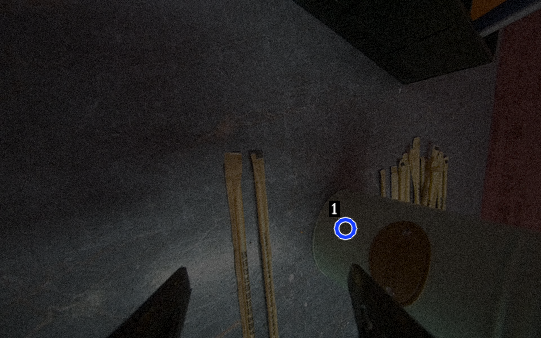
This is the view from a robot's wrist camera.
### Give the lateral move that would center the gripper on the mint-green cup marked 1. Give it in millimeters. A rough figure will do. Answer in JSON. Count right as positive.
{"right_mm": 76}

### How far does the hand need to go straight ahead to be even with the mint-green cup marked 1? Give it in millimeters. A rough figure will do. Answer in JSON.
{"result_mm": 79}

